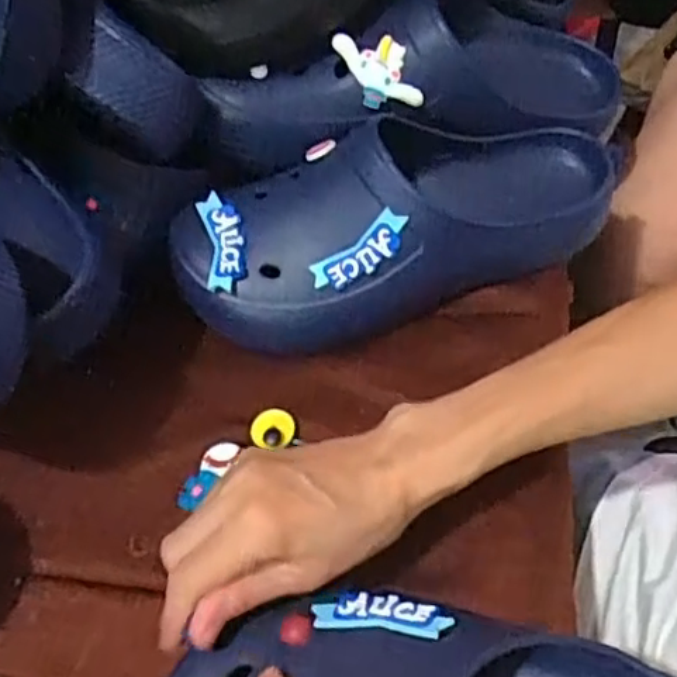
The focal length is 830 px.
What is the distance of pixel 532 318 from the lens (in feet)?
1.685

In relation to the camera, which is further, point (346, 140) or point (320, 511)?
point (346, 140)

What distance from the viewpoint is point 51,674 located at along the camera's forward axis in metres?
0.439

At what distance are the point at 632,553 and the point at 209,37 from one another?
413mm

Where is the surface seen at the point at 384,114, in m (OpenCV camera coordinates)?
(0.029, -0.136, 0.500)

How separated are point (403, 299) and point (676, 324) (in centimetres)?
15.9

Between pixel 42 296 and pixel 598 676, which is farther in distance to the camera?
pixel 42 296

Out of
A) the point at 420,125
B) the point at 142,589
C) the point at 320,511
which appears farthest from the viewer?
the point at 420,125

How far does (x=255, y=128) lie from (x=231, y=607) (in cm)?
28.5

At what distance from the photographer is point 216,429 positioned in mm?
505

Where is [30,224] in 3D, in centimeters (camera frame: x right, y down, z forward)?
(-16.9, -6.3, 47.1)

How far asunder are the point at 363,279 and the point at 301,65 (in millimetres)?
140

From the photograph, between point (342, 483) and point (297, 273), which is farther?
point (297, 273)

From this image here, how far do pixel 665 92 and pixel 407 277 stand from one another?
12.64 inches

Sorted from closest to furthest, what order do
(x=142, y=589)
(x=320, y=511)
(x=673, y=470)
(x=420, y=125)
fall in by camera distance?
(x=320, y=511), (x=142, y=589), (x=420, y=125), (x=673, y=470)

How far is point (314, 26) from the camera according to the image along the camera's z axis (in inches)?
19.41

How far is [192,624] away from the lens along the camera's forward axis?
366 mm

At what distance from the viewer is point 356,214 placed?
47.3 centimetres

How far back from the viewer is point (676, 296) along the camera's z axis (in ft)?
1.323

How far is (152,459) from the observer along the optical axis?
1.662ft

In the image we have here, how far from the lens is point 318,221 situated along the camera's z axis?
1.587 feet

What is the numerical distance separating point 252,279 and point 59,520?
0.173 m

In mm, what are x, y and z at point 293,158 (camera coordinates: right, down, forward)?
(-28, -112, 518)
